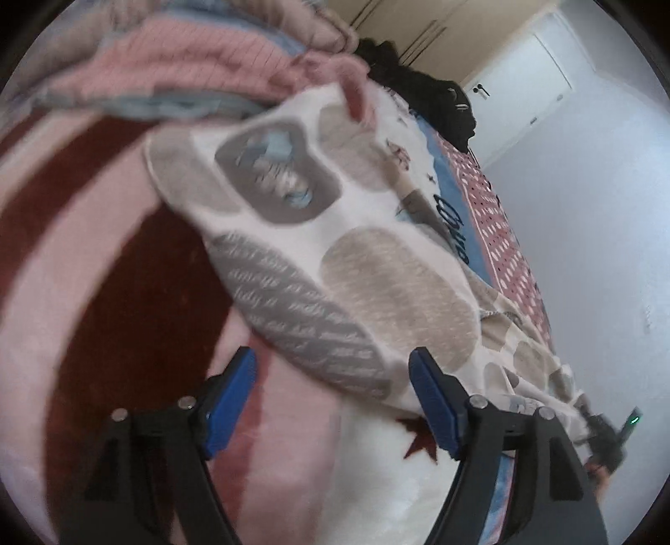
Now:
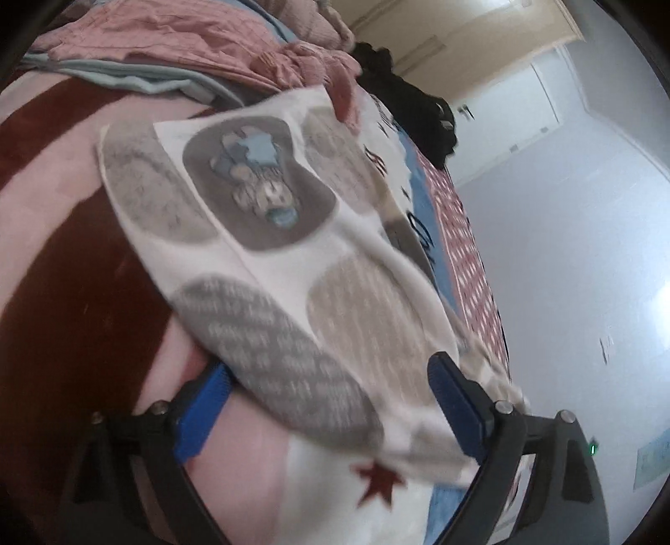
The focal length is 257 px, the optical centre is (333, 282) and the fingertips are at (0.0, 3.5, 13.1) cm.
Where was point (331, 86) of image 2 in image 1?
[343, 90]
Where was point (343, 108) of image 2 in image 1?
[358, 108]
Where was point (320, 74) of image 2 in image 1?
[330, 77]
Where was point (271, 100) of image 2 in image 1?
[286, 103]
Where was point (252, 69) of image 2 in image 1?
[268, 84]
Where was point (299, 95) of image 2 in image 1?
[311, 96]
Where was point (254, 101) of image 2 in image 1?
[271, 105]
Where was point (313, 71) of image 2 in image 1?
[323, 76]
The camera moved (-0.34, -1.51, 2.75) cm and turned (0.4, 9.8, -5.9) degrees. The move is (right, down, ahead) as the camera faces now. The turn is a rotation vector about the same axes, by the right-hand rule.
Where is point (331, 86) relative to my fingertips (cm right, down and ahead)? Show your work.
In image 1: (343, 90)
Lens distortion: too large to triangulate
Depth by eye ≈ 21.0 cm
Right of the camera ≈ -0.1 cm
Down from the camera ≈ -20.3 cm
From the fingertips = (right, down, depth) - fingertips = (-0.1, -20.3, 21.0) - (0.0, 3.5, 13.1) = (-0.1, -23.8, 7.9) cm
Between the fingers? no
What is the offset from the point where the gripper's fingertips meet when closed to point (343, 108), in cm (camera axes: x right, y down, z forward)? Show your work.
In image 1: (358, 108)
Lens distortion: too large to triangulate
Depth by eye ≈ 21.9 cm
Right of the camera ≈ 1.0 cm
Down from the camera ≈ -17.7 cm
From the fingertips = (right, down, depth) - fingertips = (1.0, -17.7, 21.9) - (0.0, 3.5, 13.1) = (1.0, -21.2, 8.8) cm
Between the fingers? no
